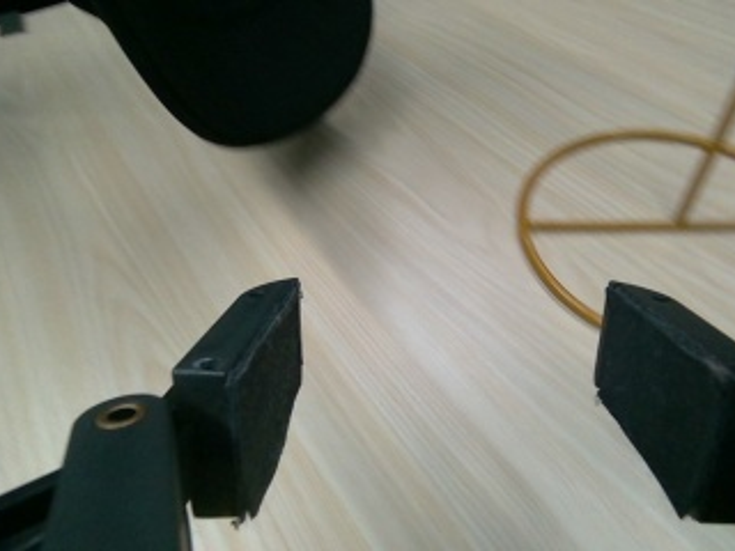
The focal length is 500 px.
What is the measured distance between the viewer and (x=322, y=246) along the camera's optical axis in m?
0.266

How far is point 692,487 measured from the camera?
70 millimetres

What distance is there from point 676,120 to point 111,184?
356 millimetres

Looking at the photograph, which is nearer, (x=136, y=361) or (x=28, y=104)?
(x=136, y=361)

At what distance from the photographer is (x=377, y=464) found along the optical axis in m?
0.191

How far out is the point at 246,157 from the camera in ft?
1.052

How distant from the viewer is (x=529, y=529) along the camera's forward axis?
6.73 inches

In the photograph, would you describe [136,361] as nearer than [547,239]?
Yes

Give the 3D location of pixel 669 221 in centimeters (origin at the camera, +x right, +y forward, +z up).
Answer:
(15.8, 24.9, 2.8)

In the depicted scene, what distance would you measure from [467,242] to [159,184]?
189mm

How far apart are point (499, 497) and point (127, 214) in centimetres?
24.9

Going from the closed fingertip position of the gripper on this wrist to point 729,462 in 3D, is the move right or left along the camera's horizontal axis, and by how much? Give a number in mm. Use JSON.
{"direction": "right", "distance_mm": 34}

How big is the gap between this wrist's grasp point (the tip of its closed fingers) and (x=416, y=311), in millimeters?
123

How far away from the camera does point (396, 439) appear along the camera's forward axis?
0.643 feet

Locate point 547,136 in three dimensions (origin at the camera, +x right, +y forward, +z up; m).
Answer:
(0.113, 0.305, 0.087)

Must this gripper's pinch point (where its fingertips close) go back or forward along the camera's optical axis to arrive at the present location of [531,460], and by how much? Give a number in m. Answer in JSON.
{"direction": "forward", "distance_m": 0.074}

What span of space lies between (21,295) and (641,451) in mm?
287

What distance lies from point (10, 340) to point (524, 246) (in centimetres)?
25.2

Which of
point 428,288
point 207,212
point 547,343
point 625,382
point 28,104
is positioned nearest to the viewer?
point 625,382

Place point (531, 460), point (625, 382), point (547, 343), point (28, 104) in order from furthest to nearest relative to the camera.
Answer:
point (28, 104)
point (547, 343)
point (531, 460)
point (625, 382)

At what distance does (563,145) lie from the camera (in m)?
0.298

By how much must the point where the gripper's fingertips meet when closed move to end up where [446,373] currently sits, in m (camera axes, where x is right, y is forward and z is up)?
(0.018, 0.100, -0.035)

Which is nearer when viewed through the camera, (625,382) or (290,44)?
(625,382)

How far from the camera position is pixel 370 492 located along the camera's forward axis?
0.606 feet

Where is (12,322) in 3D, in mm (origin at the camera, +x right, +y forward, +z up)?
(-171, 253, -23)

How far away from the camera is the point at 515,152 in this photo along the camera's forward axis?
299 mm

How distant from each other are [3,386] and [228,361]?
215 millimetres
